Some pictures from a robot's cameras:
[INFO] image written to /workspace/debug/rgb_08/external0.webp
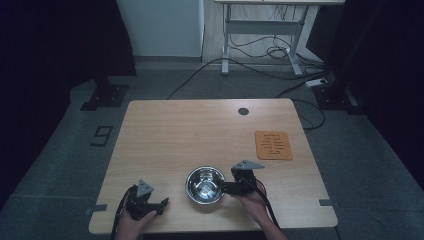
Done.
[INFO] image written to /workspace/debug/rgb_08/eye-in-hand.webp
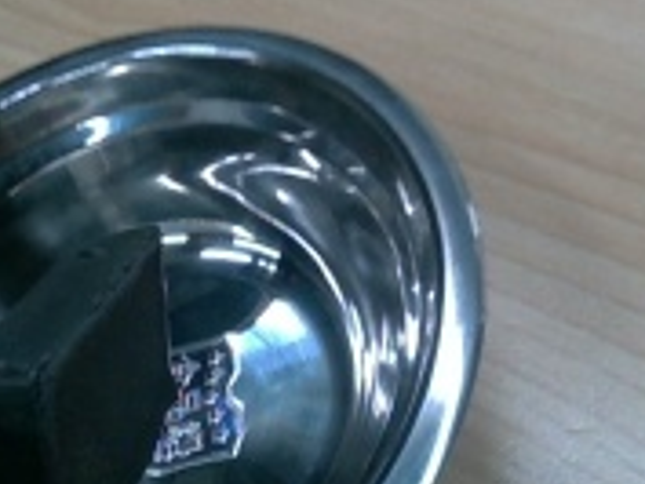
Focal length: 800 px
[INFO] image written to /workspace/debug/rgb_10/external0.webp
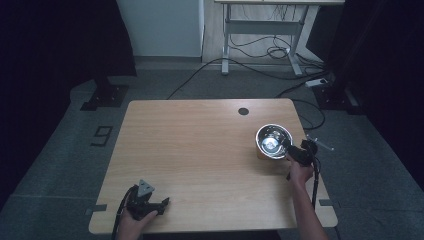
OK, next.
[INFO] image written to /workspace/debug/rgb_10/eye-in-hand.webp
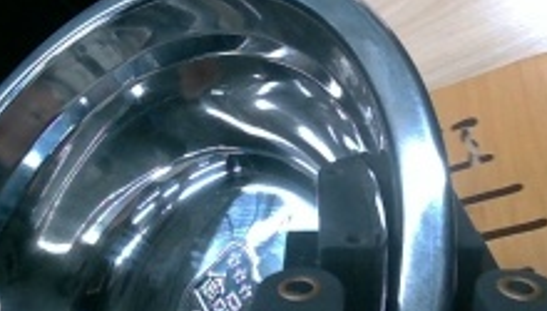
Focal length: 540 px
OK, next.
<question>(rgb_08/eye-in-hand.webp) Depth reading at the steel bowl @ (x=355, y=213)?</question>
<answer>About 6.3 inches.</answer>
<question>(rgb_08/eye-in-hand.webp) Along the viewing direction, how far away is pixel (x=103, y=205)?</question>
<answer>About 7.3 inches.</answer>
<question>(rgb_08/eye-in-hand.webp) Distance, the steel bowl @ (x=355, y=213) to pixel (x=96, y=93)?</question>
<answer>About 2.6 inches.</answer>
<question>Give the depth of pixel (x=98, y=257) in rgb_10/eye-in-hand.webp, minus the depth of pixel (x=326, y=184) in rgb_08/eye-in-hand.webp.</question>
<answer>1.2 inches.</answer>
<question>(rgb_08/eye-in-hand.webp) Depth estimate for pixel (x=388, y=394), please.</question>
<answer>About 6.0 inches.</answer>
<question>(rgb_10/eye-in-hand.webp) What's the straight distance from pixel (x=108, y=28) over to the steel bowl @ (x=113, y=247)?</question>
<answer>About 2.9 inches.</answer>
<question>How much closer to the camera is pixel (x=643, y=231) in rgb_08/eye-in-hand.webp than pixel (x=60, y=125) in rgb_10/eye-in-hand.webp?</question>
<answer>1.0 inches.</answer>
